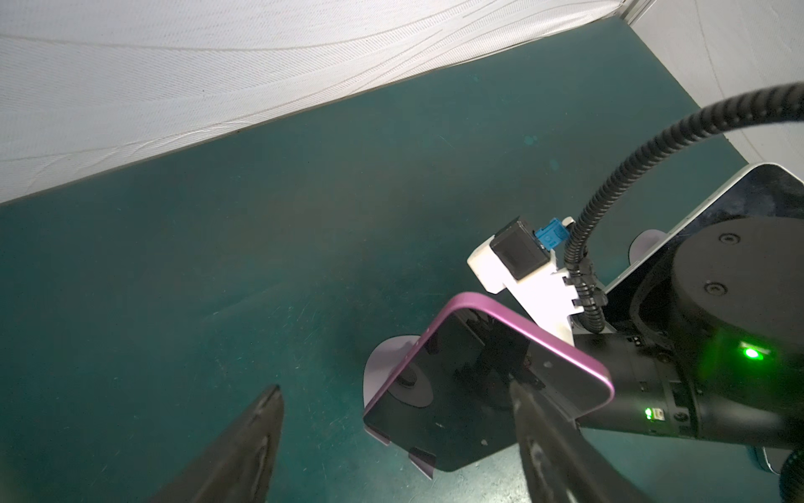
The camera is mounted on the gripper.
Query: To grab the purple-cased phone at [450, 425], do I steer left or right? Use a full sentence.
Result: For alignment with the purple-cased phone at [450, 425], the direction of travel is right.
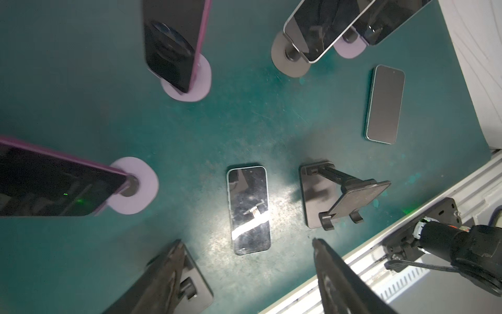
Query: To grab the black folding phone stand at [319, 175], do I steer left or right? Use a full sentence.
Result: For alignment with the black folding phone stand at [319, 175], the direction of travel is right.
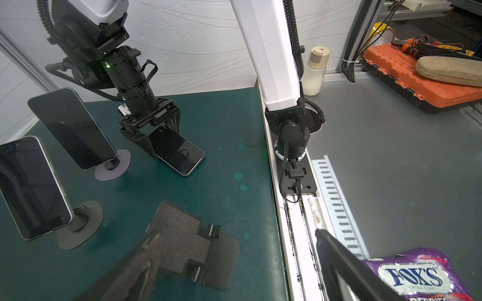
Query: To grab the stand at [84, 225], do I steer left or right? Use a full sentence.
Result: For alignment with the stand at [84, 225], the direction of travel is left.
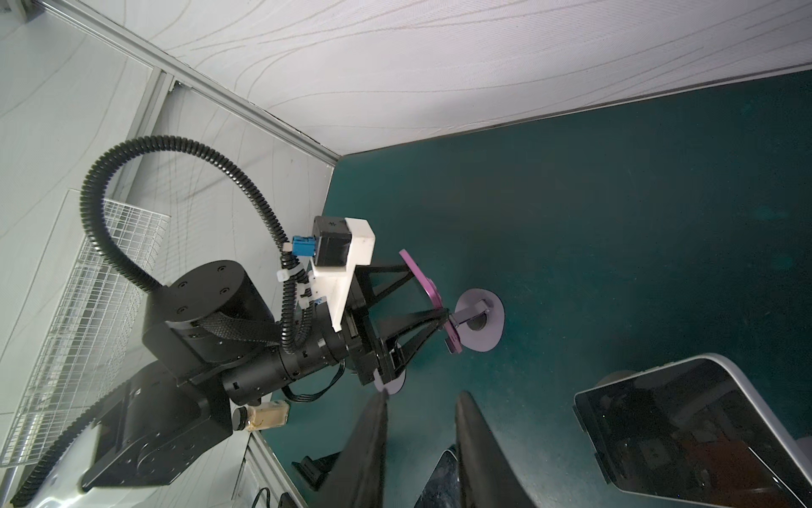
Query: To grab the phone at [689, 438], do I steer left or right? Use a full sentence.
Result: For alignment with the phone at [689, 438], the direction of travel is right.
